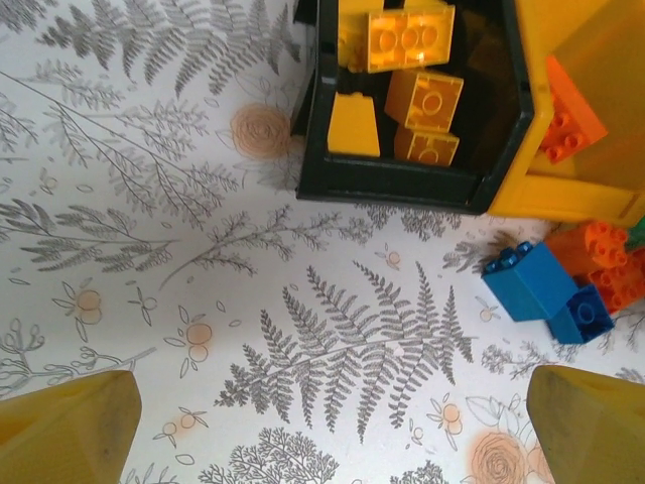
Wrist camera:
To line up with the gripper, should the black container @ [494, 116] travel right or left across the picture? Left.
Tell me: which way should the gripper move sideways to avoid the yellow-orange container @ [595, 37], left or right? Left.
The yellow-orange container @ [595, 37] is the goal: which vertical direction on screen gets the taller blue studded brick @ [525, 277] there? Up.
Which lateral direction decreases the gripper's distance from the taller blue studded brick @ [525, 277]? Right.
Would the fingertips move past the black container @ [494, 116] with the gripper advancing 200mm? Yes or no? Yes.
